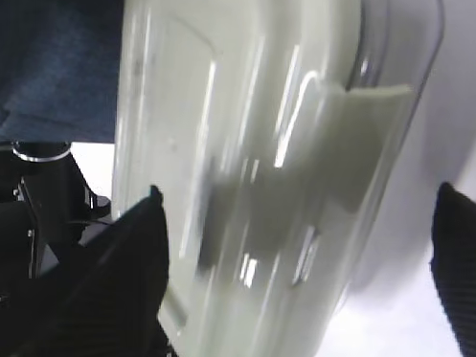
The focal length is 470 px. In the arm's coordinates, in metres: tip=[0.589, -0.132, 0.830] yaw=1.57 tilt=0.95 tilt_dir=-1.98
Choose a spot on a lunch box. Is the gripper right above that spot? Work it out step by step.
Lunch box: pixel (245, 151)
Where the gripper would land: (299, 222)
Error right in the picture ≈ 0.001 m
Error up in the picture ≈ 0.020 m
Picture right, in the arm's axes = (cos(yaw), sin(yaw)) = (cos(1.57), sin(1.57)) = (0.001, 1.000)
Picture up, in the arm's axes = (-sin(yaw), cos(yaw)) = (-1.000, 0.001)
Move = error right * picture right + error up * picture up = 0.001 * (0.001, 1.000) + 0.020 * (-1.000, 0.001) = (-0.020, 0.001) m
Target = tip + move = (0.589, -0.132) + (-0.020, 0.001) = (0.569, -0.131) m
Distance to move = sqrt((-0.020)^2 + 0.001^2) = 0.02002 m
Lined up (within 0.02 m)? 0.02002 >= 0.02, so no
